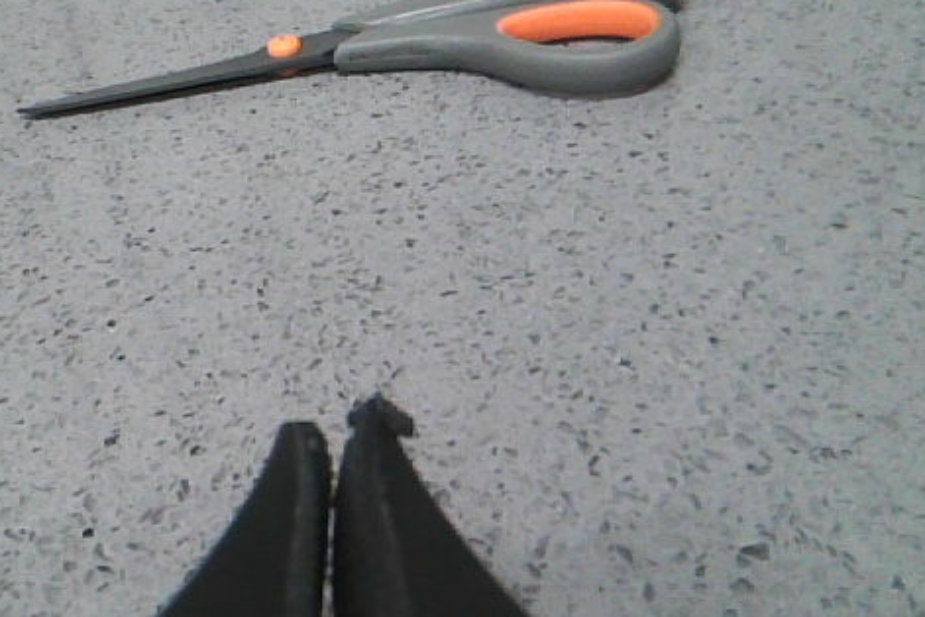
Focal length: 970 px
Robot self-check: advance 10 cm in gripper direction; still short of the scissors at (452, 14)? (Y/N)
Y.
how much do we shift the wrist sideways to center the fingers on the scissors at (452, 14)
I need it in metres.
Maybe 0.038 m to the right.
